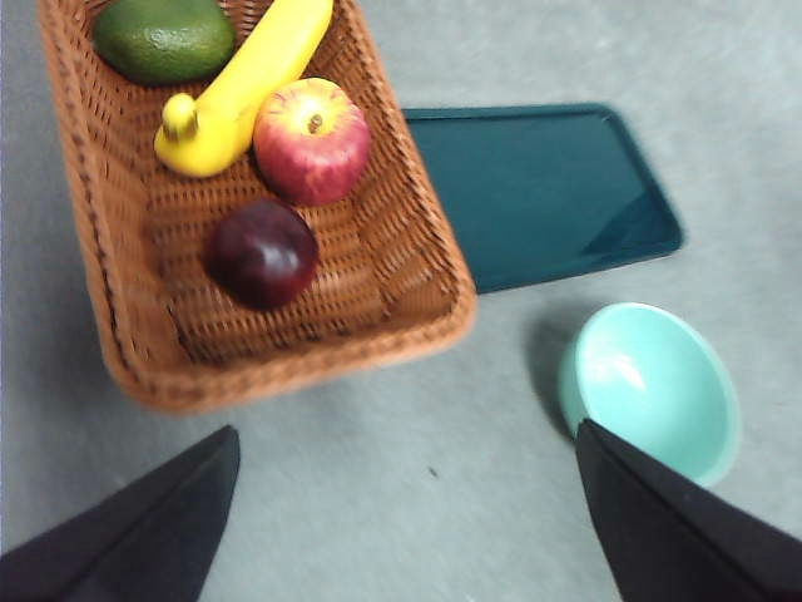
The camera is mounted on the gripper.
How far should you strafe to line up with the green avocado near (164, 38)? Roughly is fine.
left 6 inches
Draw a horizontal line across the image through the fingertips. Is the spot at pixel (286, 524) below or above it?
below
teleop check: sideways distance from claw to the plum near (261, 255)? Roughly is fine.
left 3 inches
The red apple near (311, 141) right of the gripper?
no
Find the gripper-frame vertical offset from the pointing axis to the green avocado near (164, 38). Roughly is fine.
up 4 inches
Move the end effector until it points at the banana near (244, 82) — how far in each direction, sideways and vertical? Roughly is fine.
left 4 inches, up 3 inches
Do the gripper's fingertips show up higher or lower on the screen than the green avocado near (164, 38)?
lower
